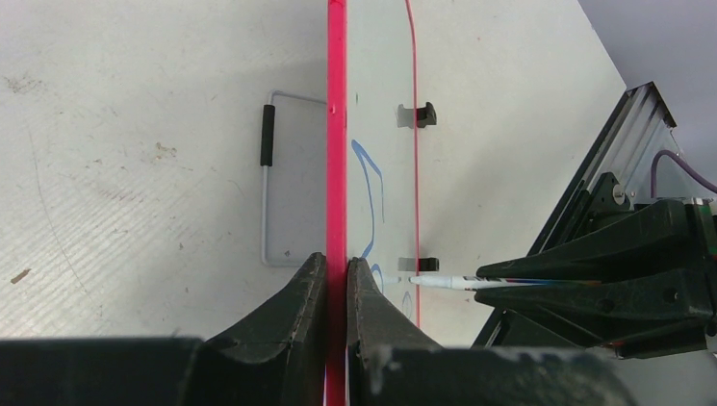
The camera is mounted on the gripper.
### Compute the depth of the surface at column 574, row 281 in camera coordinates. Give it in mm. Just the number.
257

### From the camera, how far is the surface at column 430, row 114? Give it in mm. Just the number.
413

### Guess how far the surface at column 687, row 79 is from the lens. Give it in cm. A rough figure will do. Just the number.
66

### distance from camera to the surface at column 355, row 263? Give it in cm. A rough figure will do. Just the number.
13

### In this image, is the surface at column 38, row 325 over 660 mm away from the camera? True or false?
false

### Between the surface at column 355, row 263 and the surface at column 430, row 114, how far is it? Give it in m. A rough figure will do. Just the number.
0.31

